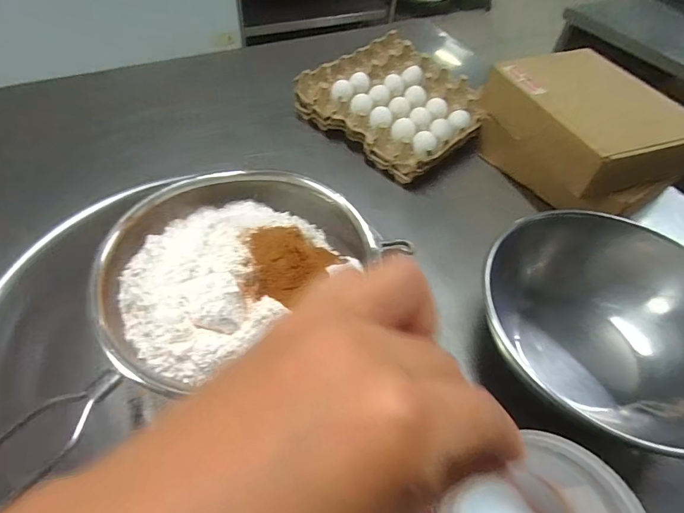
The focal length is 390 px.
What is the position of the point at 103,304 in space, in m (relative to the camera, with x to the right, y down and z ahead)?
(-0.155, 0.031, 0.256)

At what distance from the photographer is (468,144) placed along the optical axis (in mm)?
707

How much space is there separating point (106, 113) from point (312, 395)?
100.9cm

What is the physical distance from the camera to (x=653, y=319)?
46.8cm

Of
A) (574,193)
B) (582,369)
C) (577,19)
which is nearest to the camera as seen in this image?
(582,369)

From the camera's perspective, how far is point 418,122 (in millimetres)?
664

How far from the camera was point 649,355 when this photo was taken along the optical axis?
1.507ft

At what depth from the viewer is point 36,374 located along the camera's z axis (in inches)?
10.73

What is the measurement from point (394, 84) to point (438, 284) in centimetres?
39.4

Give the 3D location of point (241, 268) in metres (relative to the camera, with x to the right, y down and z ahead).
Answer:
(-0.070, 0.008, 0.275)

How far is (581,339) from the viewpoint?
1.645 feet

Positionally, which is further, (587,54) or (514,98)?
(587,54)

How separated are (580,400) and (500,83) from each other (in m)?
0.464

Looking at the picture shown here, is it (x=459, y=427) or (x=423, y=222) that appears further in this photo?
(x=423, y=222)

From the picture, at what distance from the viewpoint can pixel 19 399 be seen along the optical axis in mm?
258

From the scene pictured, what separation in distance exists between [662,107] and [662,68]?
84.1 centimetres

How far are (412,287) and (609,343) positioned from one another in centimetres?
48.7

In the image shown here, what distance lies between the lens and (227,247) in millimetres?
287

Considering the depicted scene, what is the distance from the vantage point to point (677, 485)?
1.298 feet

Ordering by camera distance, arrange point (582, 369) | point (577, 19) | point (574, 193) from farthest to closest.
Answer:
1. point (577, 19)
2. point (574, 193)
3. point (582, 369)

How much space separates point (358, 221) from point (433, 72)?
0.598 meters

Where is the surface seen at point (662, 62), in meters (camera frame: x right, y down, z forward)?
(0.945, -0.572, 1.158)

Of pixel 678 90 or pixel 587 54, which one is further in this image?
pixel 678 90
